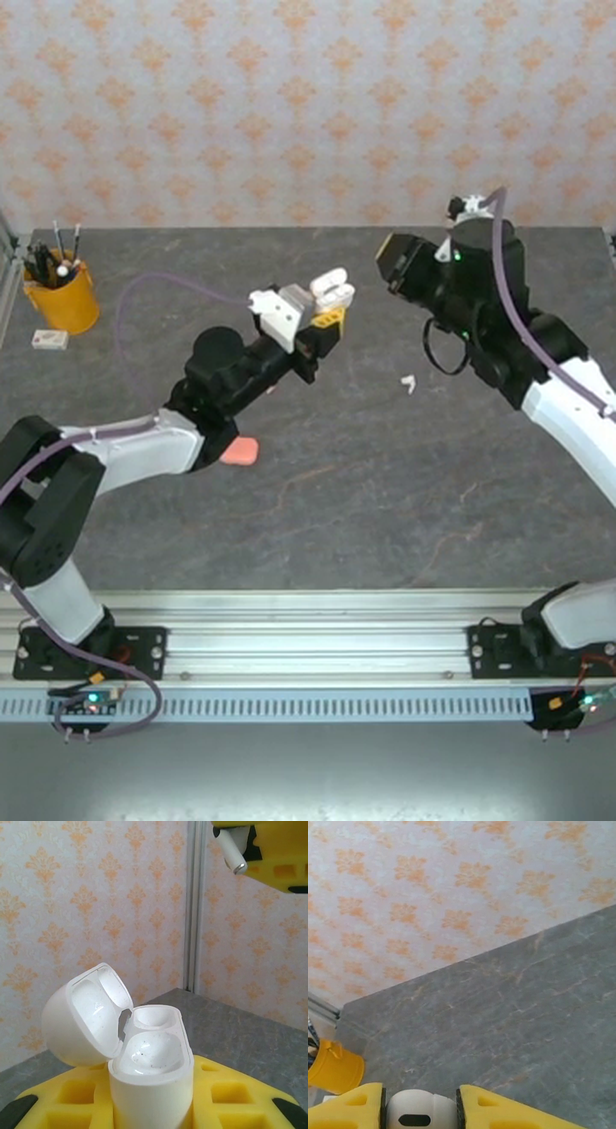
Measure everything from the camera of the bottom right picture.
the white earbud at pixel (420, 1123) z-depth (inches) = 3
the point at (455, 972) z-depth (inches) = 25
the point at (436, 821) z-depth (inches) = 17
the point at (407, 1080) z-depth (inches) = 22
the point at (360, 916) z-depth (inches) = 22
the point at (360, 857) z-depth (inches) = 19
